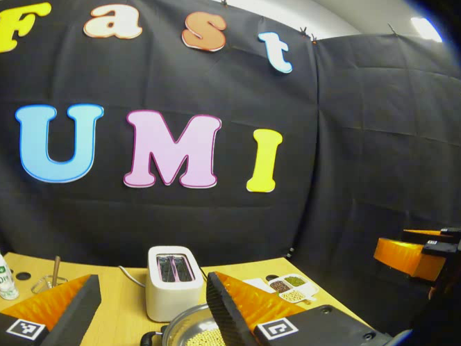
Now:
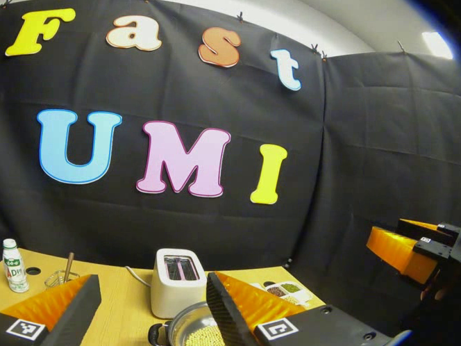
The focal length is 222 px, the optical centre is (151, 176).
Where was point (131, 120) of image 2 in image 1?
[114, 111]
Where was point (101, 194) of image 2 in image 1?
[87, 191]
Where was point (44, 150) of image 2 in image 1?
[25, 149]
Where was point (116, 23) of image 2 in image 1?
[93, 14]
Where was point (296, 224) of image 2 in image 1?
[296, 211]
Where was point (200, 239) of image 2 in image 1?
[195, 233]
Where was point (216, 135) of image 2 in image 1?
[206, 121]
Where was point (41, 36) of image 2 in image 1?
[16, 32]
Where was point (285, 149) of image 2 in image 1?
[280, 134]
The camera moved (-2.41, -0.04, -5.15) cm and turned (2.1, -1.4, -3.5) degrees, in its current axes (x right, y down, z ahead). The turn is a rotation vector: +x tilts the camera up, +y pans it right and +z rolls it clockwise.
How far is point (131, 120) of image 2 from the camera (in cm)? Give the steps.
Same point in image 1: (114, 111)
Lens distortion: too large to triangulate
Depth: about 81.2 cm
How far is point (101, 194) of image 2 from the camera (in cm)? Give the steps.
Same point in image 1: (87, 191)
Lens distortion: small
Without the rotation = (87, 191) rotated by (-2.1, 1.4, 3.5) degrees = (92, 195)
Disparity in x = 92 - 101 = -9 px, too small to triangulate
Depth: about 82.0 cm
